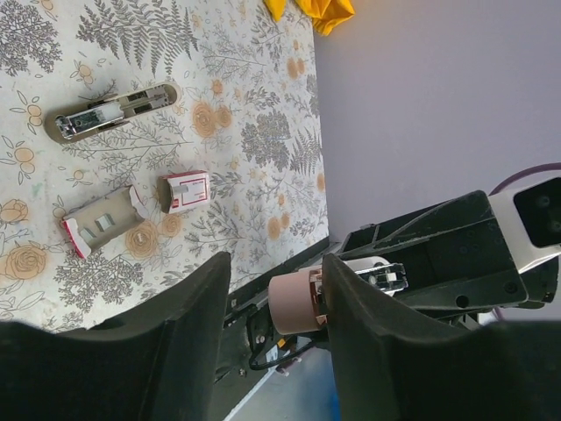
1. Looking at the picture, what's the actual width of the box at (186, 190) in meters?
0.041 m.
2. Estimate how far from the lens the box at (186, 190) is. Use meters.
0.386 m.
